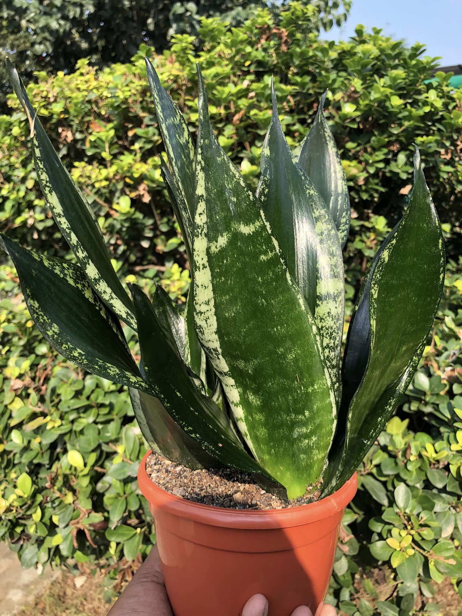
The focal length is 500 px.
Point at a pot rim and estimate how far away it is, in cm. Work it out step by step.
Location: (245, 514)
Opposite edges: (149, 501), (339, 510)
Size in the image = sqrt((339 - 149)^2 + (510 - 501)^2) = 190 px
Real size ≈ 12.0 cm
Distance from the camera = focal length * real size / size in the image = 500 * 12.0 / 190 = 31.6 cm
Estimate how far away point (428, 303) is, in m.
0.294
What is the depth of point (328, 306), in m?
0.335
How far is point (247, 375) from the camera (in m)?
0.290
